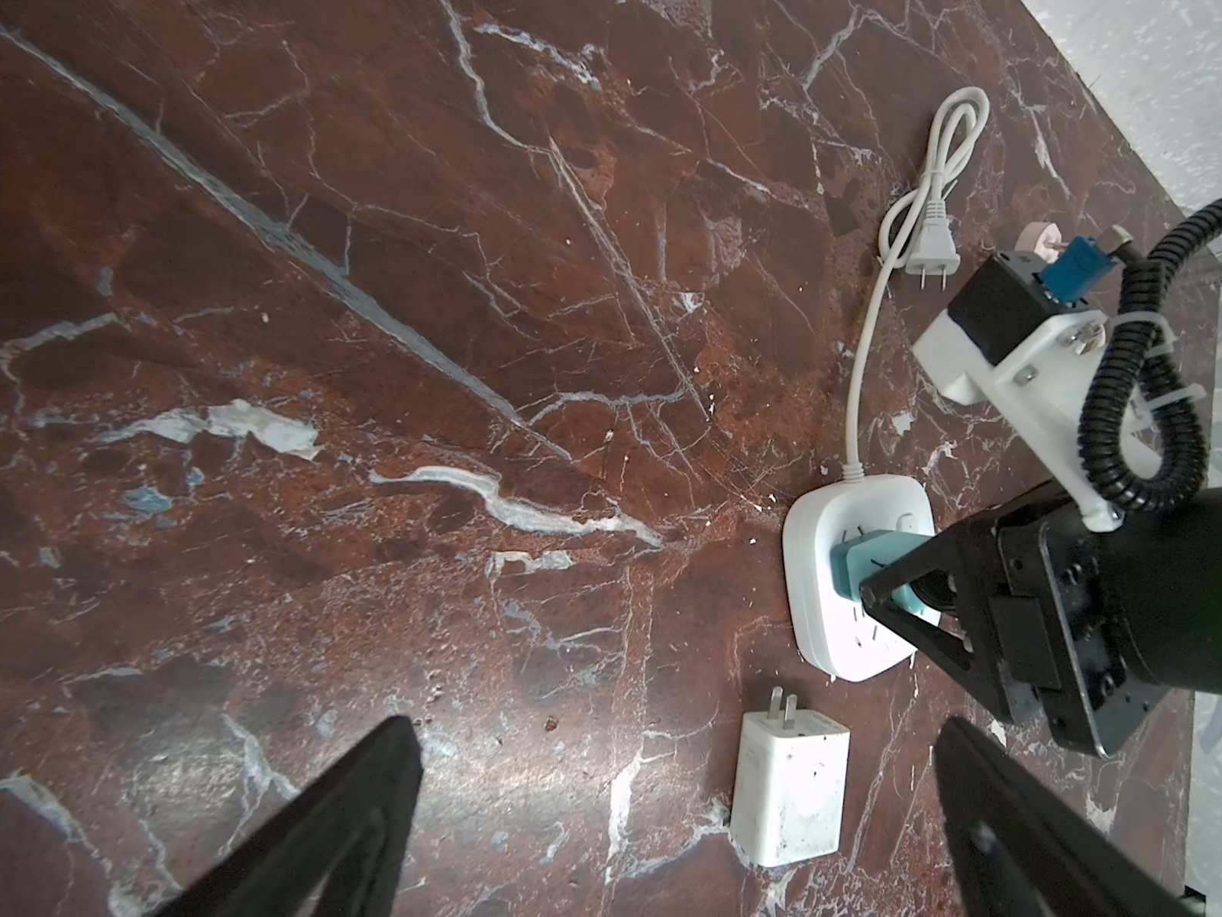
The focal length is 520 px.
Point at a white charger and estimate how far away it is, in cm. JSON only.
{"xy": [791, 785], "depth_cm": 25.2}
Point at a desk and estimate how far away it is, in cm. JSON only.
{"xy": [352, 318], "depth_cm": 19.3}
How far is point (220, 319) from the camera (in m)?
0.174
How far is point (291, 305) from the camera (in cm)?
18.4
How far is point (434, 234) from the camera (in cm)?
20.7
